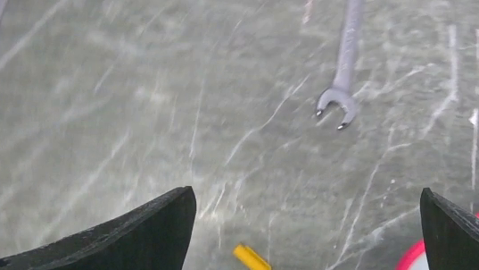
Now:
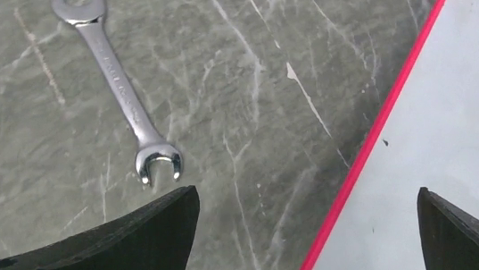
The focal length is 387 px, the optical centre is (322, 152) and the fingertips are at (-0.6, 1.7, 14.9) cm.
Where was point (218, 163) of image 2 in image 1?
[375, 140]
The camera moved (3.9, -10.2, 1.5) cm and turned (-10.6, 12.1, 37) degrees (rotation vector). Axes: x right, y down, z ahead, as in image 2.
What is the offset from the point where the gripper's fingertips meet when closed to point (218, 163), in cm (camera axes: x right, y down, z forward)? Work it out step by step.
Same point in image 1: (375, 140)
Lens distortion: small
Corrected for the turn = (375, 140) rotated by (10.6, -12.1, -37) degrees = (257, 67)
Disparity in y = 67 - 163 = -96 px
Pixels from centre = 67 - 152 = -85 px
Depth = (focal length * move down - pixels from centre * move ahead) / disparity = (387 * (-10.2) - (-85) * 1.5) / (-96) = (-3947.4 - (-127.5)) / (-96) = -3819.9 / (-96) = 39.8 cm
Right of the camera = (x - centre x) * depth / focal length = (218 - 322) * 39.8 / 387 = -10.7 cm
Down from the camera = (y - centre y) * depth / focal length = (163 - 152) * 39.8 / 387 = 1.1 cm
Offset = (right, down, depth) - fingertips = (-10.7, 1.1, 39.8) - (-0.6, 1.7, 14.9) = (-10.1, -0.6, 24.9) cm
Is that point where the fingertips would close? no
